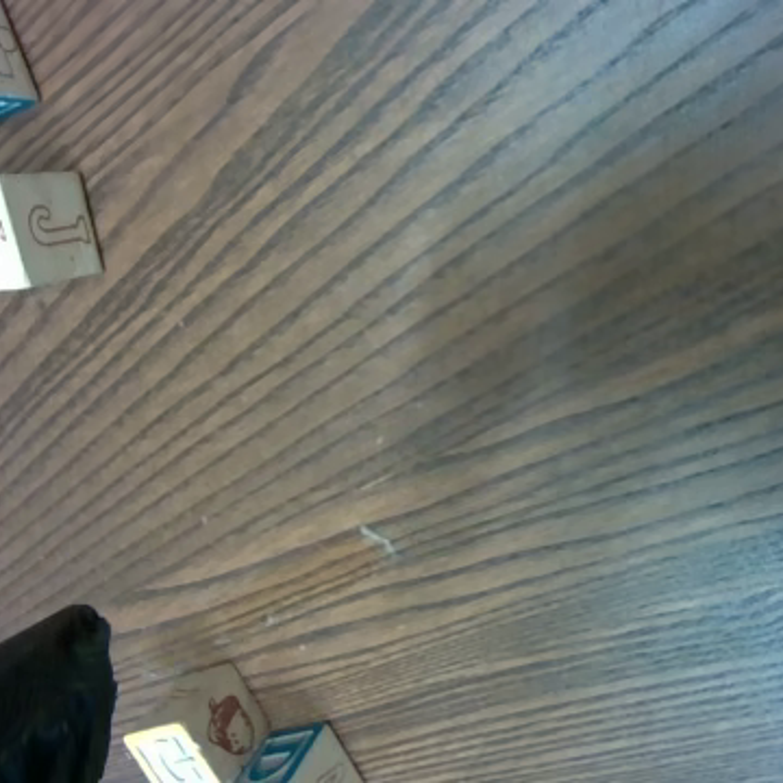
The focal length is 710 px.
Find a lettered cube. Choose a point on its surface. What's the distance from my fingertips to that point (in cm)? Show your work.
Where the fingertips would meet: pixel (479, 647), depth ≈ 9.5 cm
Lettered cube: pixel (11, 227), depth ≈ 18.8 cm
Ahead = object depth - fingertip depth = 18.8 - 9.5 = 9.3 cm
Right of the fingertips ≈ -12.6 cm
Down from the fingertips ≈ -7.8 cm
Distance = √(ahead² + right² + down²) = √(9.3² + (-12.6)² + (-7.8)²) = 17.5 cm
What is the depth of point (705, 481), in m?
0.19
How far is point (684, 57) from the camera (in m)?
0.16
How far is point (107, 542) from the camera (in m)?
0.26
